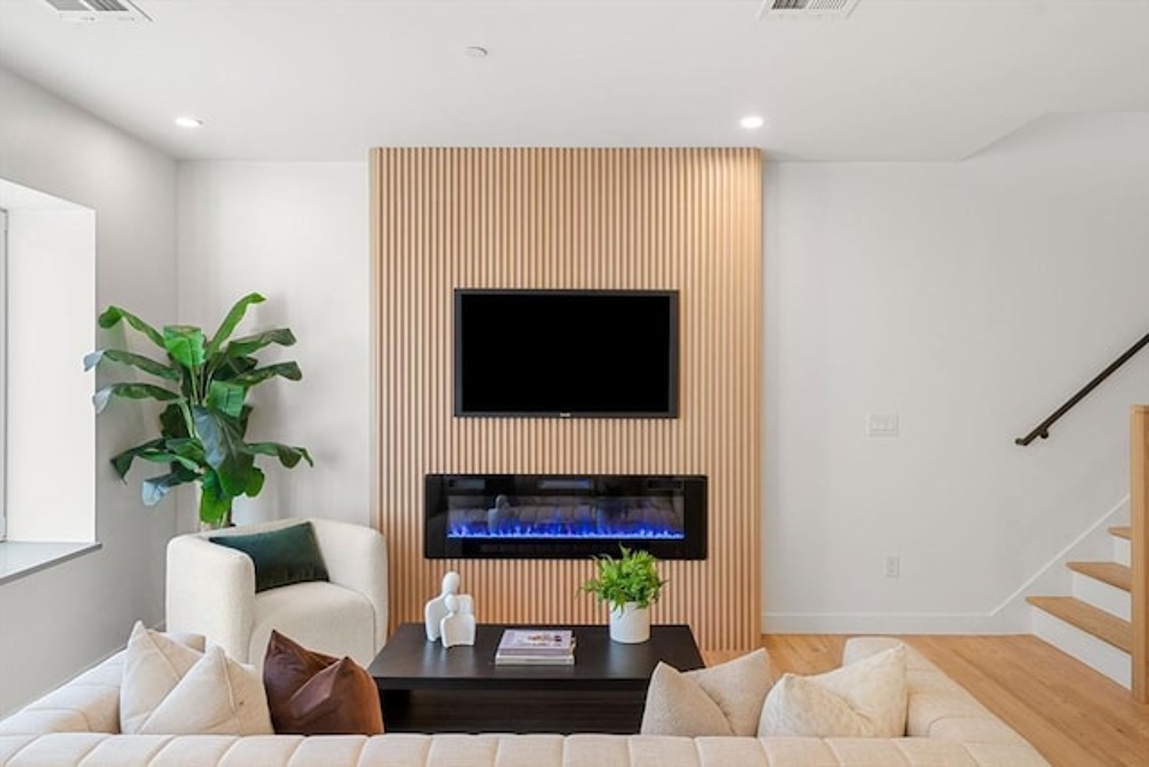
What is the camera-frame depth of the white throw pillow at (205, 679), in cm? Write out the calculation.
Opposite edges: (120, 685), (263, 685)
Physical size across the line of sight ≈ 28.0 cm
Size in the image = 263 - 120 = 143 px
Focal length ≈ 780 px
Depth = focal length × physical size / size in the image = 780 × 28.0 / 143 = 152.7 cm
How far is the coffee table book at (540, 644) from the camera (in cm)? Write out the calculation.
Opposite edges: (497, 646), (575, 647)
Physical size across the line of sight ≈ 28.4 cm
Size in the image = √((575 - 497)² + (647 - 646)²) = 78 px
Depth = focal length × physical size / size in the image = 780 × 28.4 / 78 = 284.0 cm
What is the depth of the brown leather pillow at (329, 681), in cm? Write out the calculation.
Opposite edges: (263, 684), (376, 684)
Physical size across the line of sight ≈ 23.4 cm
Size in the image = 376 - 263 = 113 px
Depth = focal length × physical size / size in the image = 780 × 23.4 / 113 = 161.5 cm
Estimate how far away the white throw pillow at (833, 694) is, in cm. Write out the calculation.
Opposite edges: (764, 699), (909, 698)
Physical size across the line of sight ≈ 27.7 cm
Size in the image = √((909 - 764)² + (699 - 698)²) = 145 px
Depth = focal length × physical size / size in the image = 780 × 27.7 / 145 = 149.0 cm
